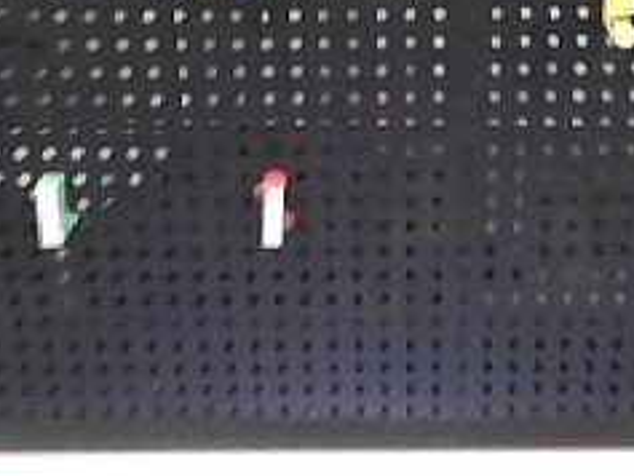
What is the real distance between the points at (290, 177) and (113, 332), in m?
0.15
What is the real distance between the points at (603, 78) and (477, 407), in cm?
22.7
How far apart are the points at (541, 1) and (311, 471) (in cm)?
32.6
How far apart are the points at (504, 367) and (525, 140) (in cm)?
14.9
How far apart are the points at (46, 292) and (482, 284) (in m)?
0.27
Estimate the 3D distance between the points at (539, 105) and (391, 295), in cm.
14.6
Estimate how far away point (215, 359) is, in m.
0.82
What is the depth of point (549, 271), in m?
0.79
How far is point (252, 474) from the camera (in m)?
0.83
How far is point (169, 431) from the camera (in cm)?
84.8
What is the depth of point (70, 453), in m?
0.84
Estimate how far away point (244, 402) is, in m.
0.84
